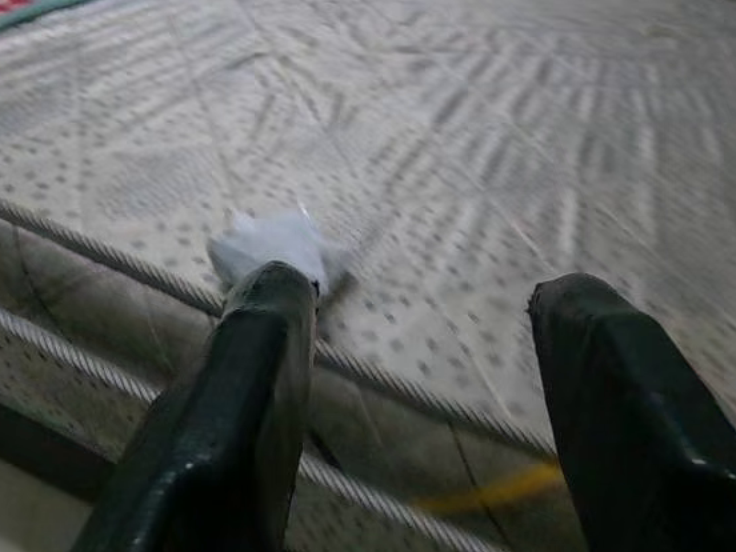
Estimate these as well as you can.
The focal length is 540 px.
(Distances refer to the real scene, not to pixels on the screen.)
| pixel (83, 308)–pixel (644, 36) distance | 91 cm |
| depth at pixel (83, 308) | 34 cm |
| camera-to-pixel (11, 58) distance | 52 cm |
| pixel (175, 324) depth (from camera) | 32 cm |
